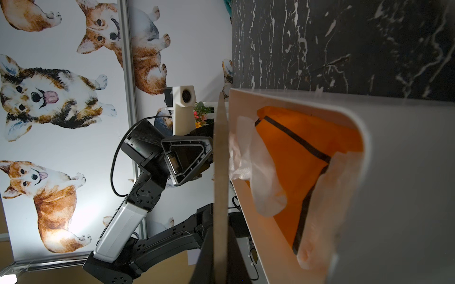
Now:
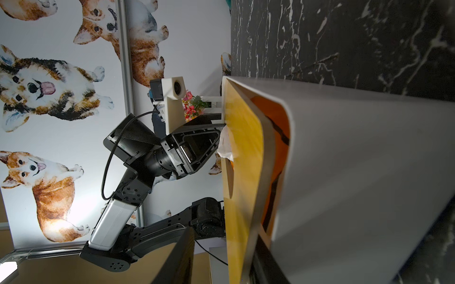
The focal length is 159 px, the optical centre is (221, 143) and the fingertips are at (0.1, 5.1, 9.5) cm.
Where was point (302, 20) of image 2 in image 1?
[309, 23]
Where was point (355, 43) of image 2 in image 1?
[369, 43]
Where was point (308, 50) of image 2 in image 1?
[316, 53]
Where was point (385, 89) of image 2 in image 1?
[405, 89]
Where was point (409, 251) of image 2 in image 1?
out of view
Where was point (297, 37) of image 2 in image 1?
[304, 40]
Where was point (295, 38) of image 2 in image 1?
[301, 41]
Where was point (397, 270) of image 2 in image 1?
out of view
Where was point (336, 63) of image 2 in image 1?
[347, 65]
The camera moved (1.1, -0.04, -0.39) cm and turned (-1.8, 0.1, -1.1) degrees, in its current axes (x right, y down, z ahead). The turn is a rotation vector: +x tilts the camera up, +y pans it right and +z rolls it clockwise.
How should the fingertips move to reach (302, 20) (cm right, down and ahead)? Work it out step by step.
Match in image 1: (309, 23)
Lens distortion: small
With the camera's turn undone = (309, 23) rotated by (1.8, -0.1, 1.1) degrees = (313, 17)
Shift in x = 313 - 302 = 11 px
Pixels from centre = 313 - 221 = 92 px
Depth = (focal length × move right - pixels from centre × move ahead) / shift = (159 × 1.1 - 92 × (-0.39)) / 11 = (174.9 - (-35.88)) / 11 = 210.78 / 11 = 19.2 cm
Right of the camera ≈ 9.9 cm
Down from the camera ≈ -14.0 cm
From the fingertips = (right, down, depth) - fingertips = (9.9, -14.0, 19.2) - (0.1, 5.1, 9.5) = (9.8, -19.1, 9.7) cm
Between the fingers? no
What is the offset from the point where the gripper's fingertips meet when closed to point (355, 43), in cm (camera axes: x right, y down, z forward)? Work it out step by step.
Match in image 1: (369, 43)
Lens distortion: small
With the camera's turn undone = (369, 43) rotated by (1.8, -0.1, 1.1) degrees = (373, 39)
Shift in x = 373 - 355 = 18 px
Pixels from centre = 373 - 221 = 152 px
Depth = (focal length × move right - pixels from centre × move ahead) / shift = (159 × 1.1 - 152 × (-0.39)) / 18 = (174.9 - (-59.28)) / 18 = 234.18 / 18 = 13.0 cm
Right of the camera ≈ 11.0 cm
Down from the camera ≈ -7.7 cm
From the fingertips = (right, down, depth) - fingertips = (11.0, -7.7, 13.0) - (0.1, 5.1, 9.5) = (10.9, -12.8, 3.5) cm
Between the fingers? no
